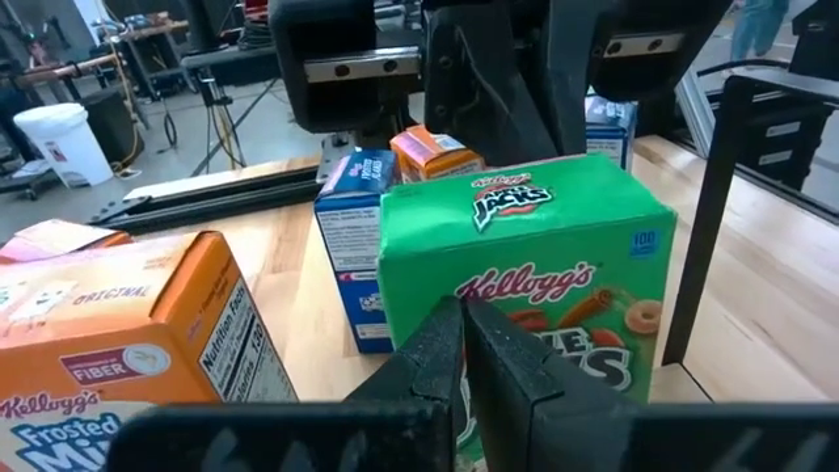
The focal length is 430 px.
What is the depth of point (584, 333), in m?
0.112
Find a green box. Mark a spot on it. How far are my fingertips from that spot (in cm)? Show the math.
Where the fingertips would meet: at (462, 314), depth ≈ 11.0 cm
Green box: at (551, 275), depth ≈ 10.3 cm
Forward = object depth - fingertip depth = 10.3 - 11.0 = -0.7 cm
Right of the fingertips ≈ 2.1 cm
Down from the fingertips ≈ -1.0 cm
Distance = sqrt(forward^2 + right^2 + down^2) = sqrt((-0.7)^2 + 2.1^2 + (-1.0)^2) = 2.4 cm
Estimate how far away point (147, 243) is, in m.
0.119
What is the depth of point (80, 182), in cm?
332.7
